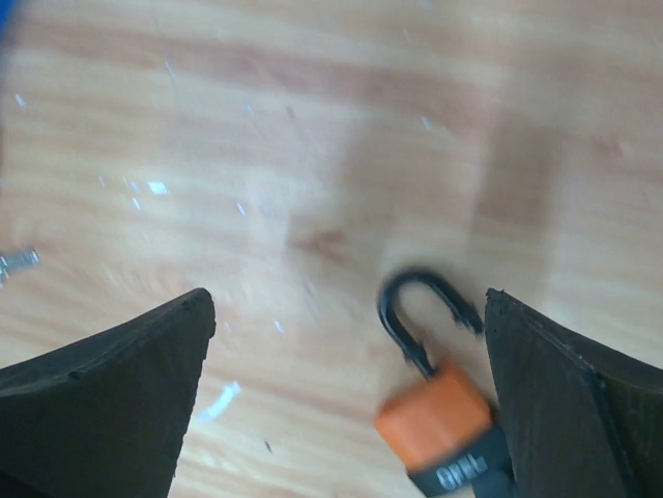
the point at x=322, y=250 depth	184 millimeters.
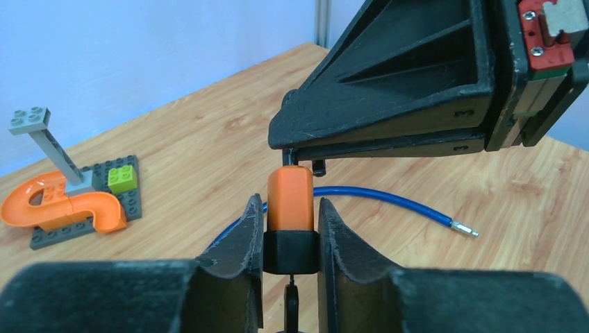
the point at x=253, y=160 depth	483 millimeters.
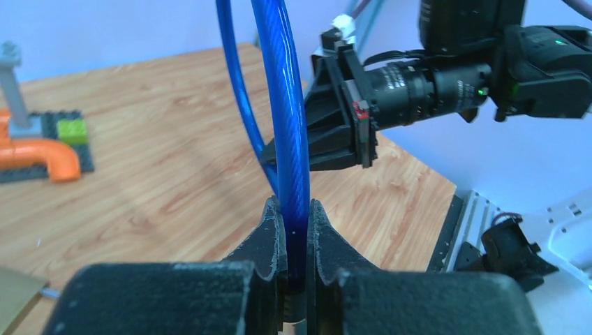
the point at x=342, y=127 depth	235 millimeters.
